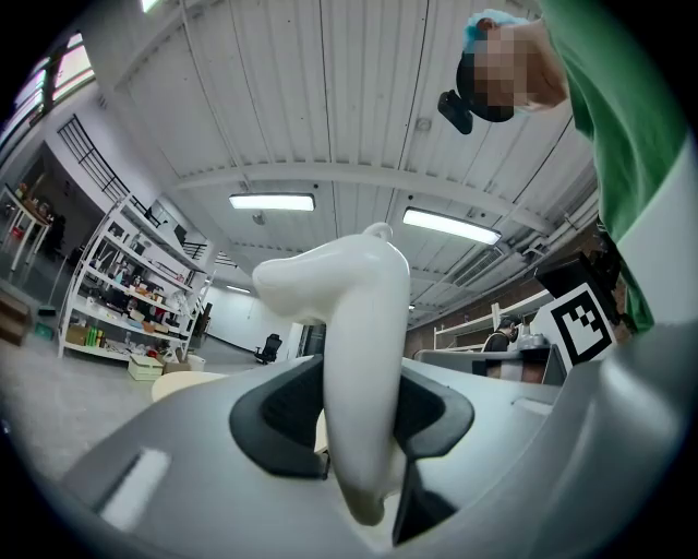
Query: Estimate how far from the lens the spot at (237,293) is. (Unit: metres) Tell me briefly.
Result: Close to 5.46m.
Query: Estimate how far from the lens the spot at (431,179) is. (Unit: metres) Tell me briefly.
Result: Close to 1.44m.
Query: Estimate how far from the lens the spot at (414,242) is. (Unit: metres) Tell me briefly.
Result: Close to 2.47m.
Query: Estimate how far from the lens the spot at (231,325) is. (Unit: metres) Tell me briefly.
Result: Close to 5.09m.
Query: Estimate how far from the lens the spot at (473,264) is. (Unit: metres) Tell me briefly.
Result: Close to 2.34m.
